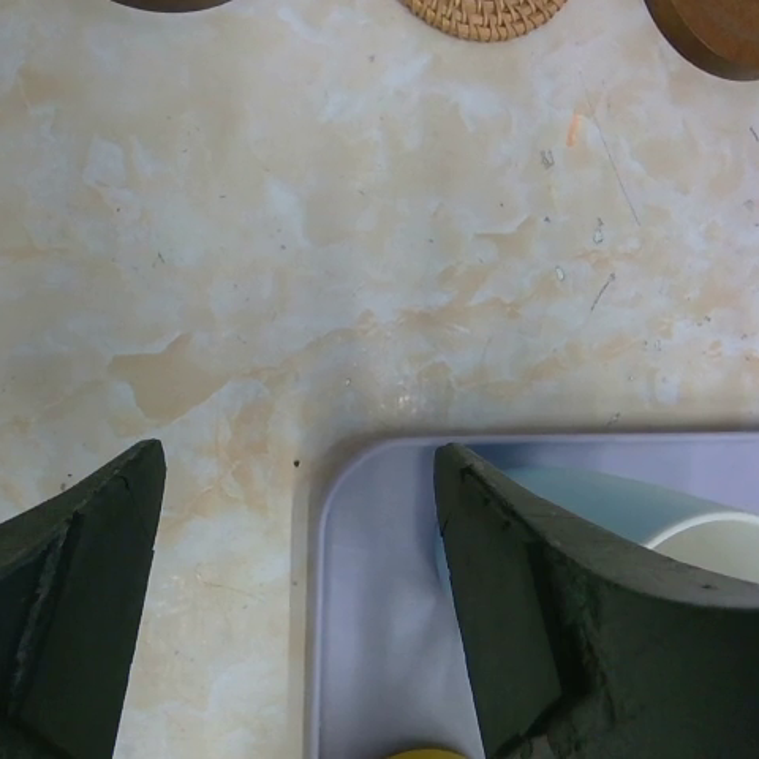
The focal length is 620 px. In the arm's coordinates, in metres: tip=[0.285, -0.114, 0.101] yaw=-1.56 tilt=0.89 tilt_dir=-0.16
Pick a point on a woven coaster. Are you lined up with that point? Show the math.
Woven coaster: pixel (468, 22)
Spot straight below the gripper: (256, 431)
Offset right in the picture ≈ 0.083 m
Offset up in the picture ≈ 0.157 m
Picture right, in the arm's axes = (cos(yaw), sin(yaw)) = (cos(-1.56), sin(-1.56)) = (0.011, -1.000)
Picture up, in the arm's axes = (-sin(yaw), cos(yaw)) = (1.000, 0.011)
Move = offset right × picture right + offset up × picture up = 0.083 × (0.011, -1.000) + 0.157 × (1.000, 0.011) = (0.158, -0.081) m
New position = tip + move = (0.285, -0.114) + (0.158, -0.081) = (0.443, -0.195) m
Distance to move = √(0.158² + (-0.081)²) = 0.178 m
Lined up (within 0.02 m)? 0.178 ≥ 0.02, so no
